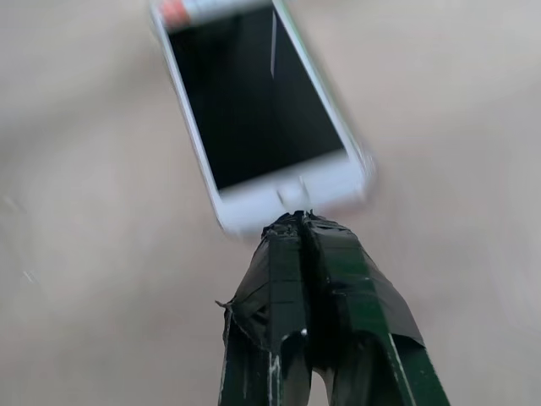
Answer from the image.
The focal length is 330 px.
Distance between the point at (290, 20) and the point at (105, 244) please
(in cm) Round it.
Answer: Approximately 13 cm
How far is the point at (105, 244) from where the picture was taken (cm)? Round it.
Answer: Approximately 13 cm
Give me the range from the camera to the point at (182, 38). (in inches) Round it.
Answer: Approximately 6 in
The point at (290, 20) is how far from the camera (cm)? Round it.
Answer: Approximately 15 cm
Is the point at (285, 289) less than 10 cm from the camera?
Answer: Yes
